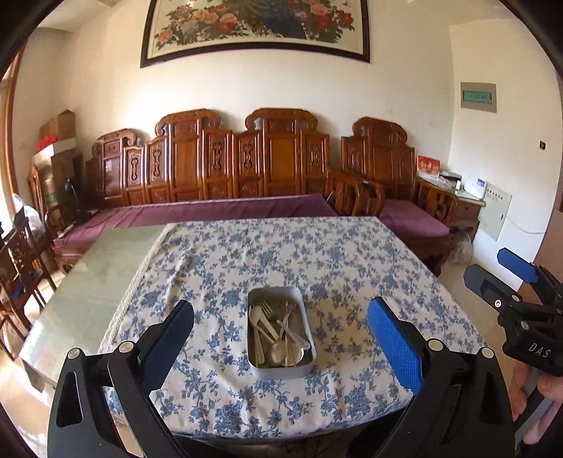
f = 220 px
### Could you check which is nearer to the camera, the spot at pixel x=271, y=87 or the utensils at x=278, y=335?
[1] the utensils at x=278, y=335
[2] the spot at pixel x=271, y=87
[1] the utensils at x=278, y=335

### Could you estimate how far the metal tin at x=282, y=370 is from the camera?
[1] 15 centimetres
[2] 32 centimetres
[2] 32 centimetres

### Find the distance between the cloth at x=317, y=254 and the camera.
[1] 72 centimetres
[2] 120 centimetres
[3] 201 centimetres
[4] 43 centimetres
[1] 72 centimetres

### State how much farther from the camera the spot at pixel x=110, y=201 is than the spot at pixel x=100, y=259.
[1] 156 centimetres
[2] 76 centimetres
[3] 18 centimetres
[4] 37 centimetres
[2] 76 centimetres

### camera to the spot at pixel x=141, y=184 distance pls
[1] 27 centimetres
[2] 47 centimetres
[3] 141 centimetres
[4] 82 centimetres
[3] 141 centimetres

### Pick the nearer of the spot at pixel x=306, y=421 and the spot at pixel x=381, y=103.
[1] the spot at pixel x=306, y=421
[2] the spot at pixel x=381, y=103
[1] the spot at pixel x=306, y=421

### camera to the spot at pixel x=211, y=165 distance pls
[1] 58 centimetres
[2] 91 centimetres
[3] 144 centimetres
[3] 144 centimetres

